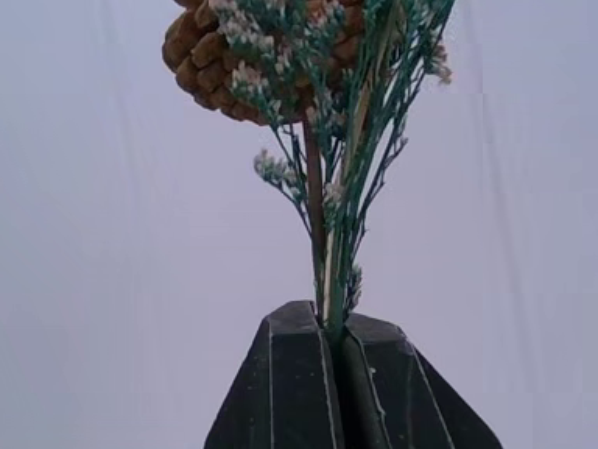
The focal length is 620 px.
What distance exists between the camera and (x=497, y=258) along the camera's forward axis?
620 millimetres

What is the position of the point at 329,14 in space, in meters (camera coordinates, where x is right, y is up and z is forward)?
(0.004, 0.031, 0.093)

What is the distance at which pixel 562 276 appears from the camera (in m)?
0.605

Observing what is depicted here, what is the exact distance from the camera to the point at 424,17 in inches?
3.70

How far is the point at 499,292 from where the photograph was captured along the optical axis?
620 millimetres

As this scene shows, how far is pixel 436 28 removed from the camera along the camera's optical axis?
0.100 meters

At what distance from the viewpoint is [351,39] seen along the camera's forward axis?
95 millimetres

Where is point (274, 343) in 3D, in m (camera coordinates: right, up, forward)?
(-0.003, -0.015, 0.077)

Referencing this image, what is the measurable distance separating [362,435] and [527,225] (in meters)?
0.588

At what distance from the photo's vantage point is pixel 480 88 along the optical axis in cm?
61.9

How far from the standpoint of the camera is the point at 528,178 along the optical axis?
61.1cm

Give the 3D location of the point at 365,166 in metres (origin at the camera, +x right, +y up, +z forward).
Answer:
(0.010, 0.009, 0.096)

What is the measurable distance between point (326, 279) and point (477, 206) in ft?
1.833

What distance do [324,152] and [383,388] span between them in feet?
0.130

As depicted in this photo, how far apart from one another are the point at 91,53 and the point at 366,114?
2.326 ft

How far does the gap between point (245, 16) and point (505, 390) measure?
0.597m

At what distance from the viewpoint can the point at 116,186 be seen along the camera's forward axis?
731 mm
